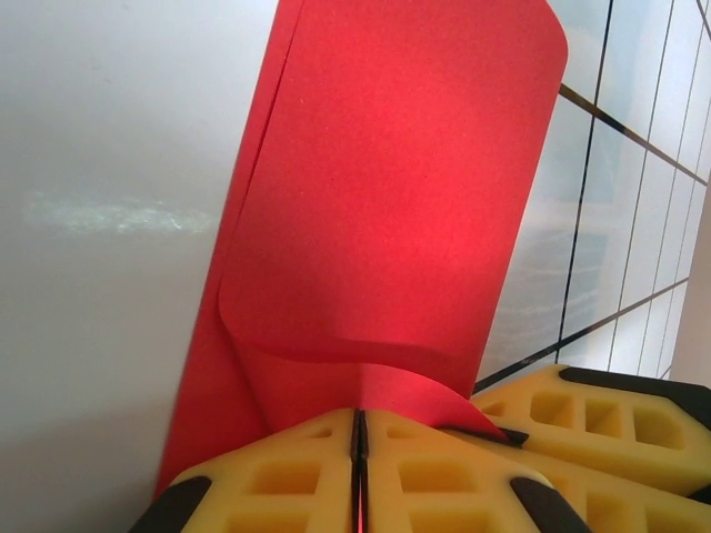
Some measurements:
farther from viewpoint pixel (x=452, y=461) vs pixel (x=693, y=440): Pixel (x=693, y=440).
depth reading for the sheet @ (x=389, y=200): 3.7 inches.
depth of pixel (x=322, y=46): 3.0 inches.
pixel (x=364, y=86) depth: 3.3 inches.
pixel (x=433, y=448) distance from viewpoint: 2.9 inches.
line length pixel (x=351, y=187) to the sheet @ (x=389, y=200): 0.5 inches.
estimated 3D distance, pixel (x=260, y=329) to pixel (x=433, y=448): 1.4 inches.
